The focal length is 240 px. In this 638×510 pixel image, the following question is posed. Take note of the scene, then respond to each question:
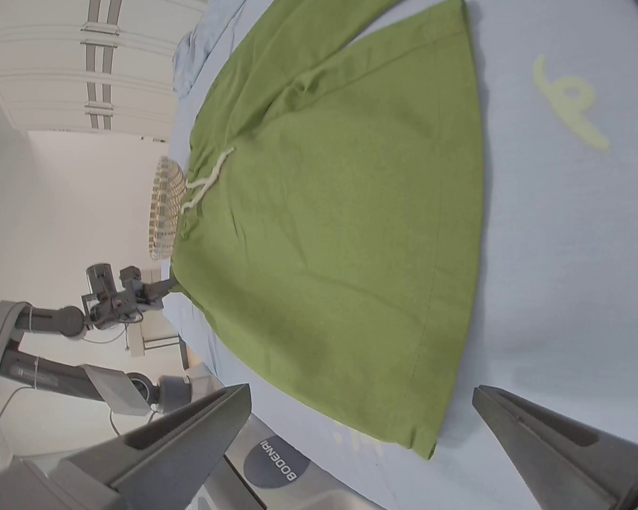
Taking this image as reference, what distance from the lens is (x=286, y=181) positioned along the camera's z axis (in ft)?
0.609

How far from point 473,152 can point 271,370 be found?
0.193 metres

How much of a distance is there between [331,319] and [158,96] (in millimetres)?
2142

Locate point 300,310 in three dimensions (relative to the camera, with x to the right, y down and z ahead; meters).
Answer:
(-0.014, 0.041, 0.181)

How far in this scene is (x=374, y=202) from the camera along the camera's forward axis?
0.429 feet

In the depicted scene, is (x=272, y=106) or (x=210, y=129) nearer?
(x=272, y=106)

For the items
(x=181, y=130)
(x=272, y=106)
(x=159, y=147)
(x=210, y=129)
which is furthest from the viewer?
(x=159, y=147)

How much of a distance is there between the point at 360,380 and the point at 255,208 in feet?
0.567

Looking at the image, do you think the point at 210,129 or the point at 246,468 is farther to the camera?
the point at 210,129

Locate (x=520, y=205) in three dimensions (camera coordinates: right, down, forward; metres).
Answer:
(0.082, -0.022, 0.080)

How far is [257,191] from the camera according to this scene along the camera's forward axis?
0.218m

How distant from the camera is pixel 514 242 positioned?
0.268ft

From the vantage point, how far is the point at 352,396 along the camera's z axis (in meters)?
0.131

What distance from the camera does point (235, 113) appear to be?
243mm

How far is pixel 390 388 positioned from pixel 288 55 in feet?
0.878

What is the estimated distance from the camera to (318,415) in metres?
0.180

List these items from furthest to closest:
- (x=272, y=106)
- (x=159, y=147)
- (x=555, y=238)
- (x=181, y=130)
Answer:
(x=159, y=147), (x=181, y=130), (x=272, y=106), (x=555, y=238)

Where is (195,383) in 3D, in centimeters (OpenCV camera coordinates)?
(-25.4, 24.9, 43.1)

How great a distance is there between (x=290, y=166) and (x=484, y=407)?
18.6cm

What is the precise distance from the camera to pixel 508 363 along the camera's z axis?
8.0cm

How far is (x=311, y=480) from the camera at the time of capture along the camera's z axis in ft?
0.591

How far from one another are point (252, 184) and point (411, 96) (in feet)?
0.505
